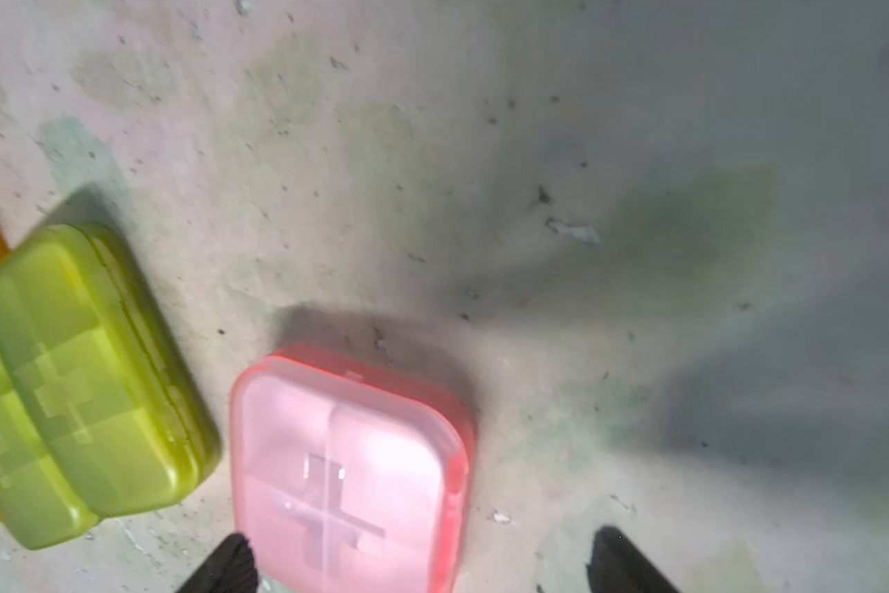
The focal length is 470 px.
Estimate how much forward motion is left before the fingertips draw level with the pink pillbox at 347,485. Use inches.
1.1 in.
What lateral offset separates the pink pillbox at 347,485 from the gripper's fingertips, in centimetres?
1.7 cm left, roughly.
